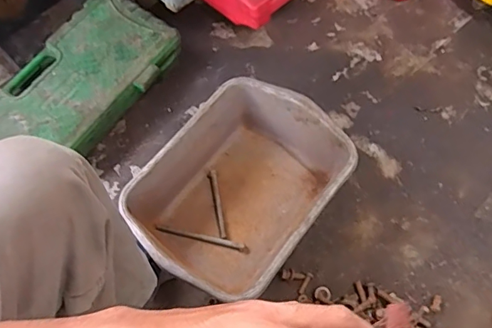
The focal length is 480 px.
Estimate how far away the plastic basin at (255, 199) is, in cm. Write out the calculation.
Edge pixels: (303, 96), (169, 274)
Actual span ≈ 37.6 cm
Span in pixels = √((303 - 169)² + (274 - 96)²) = 223 px
Distance = focal length · actual span / span in pixels = 480 · 37.6 / 223 = 80.9 cm
